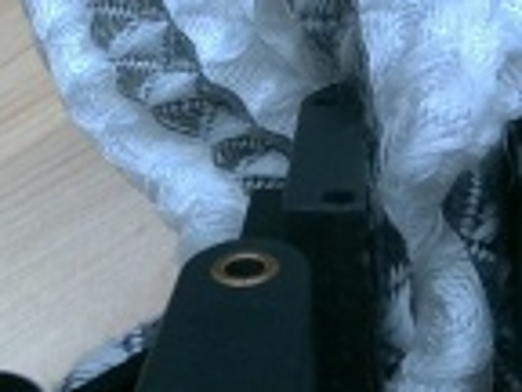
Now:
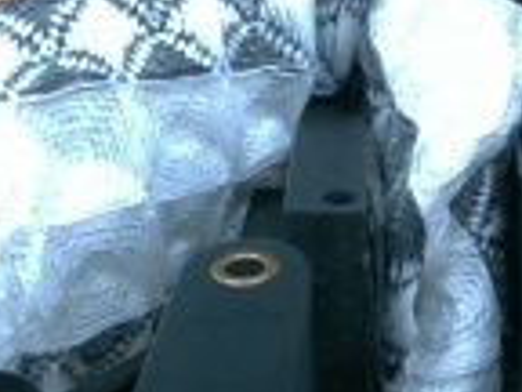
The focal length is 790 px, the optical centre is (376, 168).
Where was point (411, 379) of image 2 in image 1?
moved
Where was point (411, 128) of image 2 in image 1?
moved
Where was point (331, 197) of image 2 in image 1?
on the gripper
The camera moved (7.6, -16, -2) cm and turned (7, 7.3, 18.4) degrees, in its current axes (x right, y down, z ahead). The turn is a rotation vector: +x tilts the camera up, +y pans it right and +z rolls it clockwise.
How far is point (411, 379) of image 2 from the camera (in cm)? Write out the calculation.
In image 1: it moved, so can't triangulate
Depth by eye: about 8.8 cm
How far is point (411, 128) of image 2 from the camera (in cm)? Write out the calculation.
In image 1: it moved, so can't triangulate
Depth by eye: about 9.2 cm
